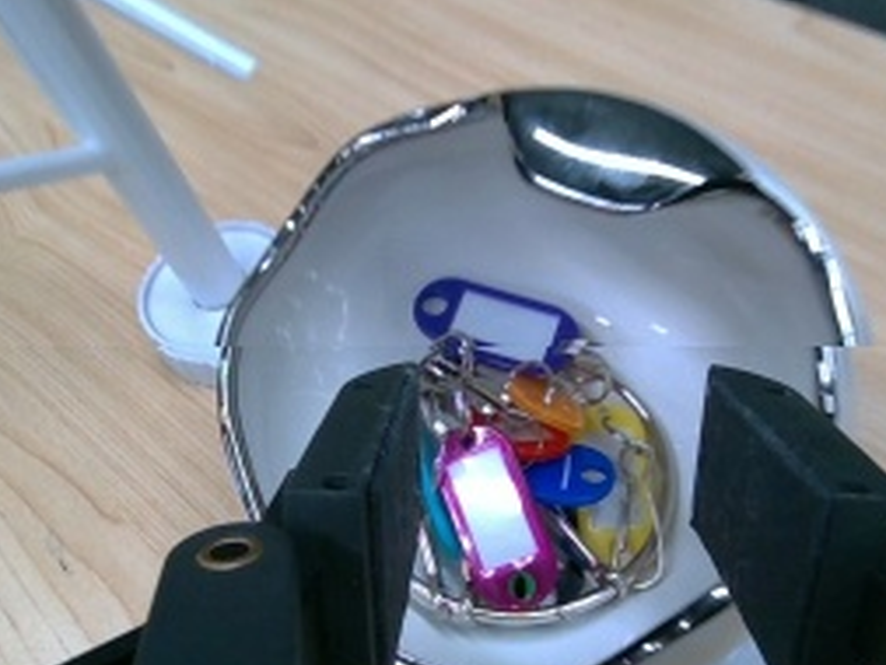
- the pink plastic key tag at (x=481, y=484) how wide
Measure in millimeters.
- 18 mm.
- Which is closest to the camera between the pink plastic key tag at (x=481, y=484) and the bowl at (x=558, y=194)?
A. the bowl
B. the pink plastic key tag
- A
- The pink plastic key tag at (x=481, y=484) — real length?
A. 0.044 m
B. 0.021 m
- A
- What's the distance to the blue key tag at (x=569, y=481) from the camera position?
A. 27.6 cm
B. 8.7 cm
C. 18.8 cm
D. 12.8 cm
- C
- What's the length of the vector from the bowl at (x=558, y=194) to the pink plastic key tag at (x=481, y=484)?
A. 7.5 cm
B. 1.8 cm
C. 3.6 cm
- A
